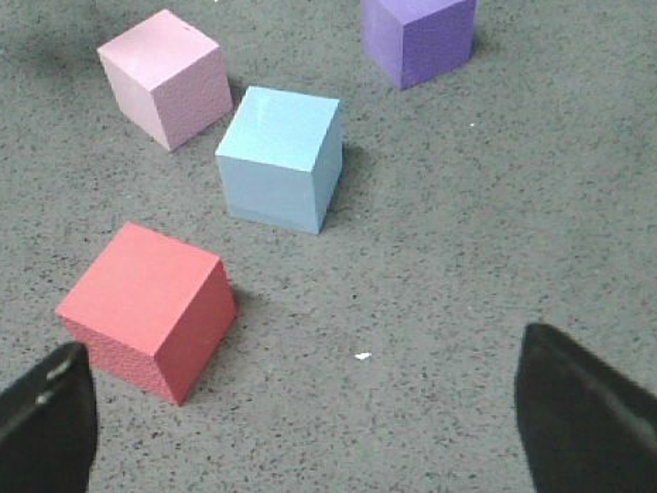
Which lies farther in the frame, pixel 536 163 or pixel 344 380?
pixel 536 163

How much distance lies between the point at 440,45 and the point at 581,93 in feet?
0.346

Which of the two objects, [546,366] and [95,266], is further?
[95,266]

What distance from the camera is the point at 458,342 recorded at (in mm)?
391

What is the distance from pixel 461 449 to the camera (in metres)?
0.358

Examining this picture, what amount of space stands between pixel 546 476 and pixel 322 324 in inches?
11.58

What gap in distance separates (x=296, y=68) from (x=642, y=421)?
47.2 cm

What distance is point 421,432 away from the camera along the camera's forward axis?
0.364m

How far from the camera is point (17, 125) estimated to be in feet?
1.661

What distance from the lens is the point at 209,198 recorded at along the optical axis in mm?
457

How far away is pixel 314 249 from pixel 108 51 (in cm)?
19.5

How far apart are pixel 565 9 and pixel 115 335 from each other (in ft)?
1.412

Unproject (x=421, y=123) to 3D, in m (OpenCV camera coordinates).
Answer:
(0.066, -0.087, 0.488)

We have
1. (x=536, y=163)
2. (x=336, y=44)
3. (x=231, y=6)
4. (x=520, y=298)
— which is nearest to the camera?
(x=520, y=298)

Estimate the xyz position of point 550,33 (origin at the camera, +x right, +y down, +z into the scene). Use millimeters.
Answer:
(171, -165, 537)

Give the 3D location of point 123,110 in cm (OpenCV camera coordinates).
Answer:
(-15.0, -9.9, 50.0)

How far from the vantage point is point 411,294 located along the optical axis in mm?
410

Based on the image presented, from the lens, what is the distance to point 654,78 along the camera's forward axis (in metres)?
0.503

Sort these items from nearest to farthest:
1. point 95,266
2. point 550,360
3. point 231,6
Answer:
point 550,360, point 95,266, point 231,6

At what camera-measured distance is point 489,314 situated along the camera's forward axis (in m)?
0.400

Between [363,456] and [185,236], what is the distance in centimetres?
17.5

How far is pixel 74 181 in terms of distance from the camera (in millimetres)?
471
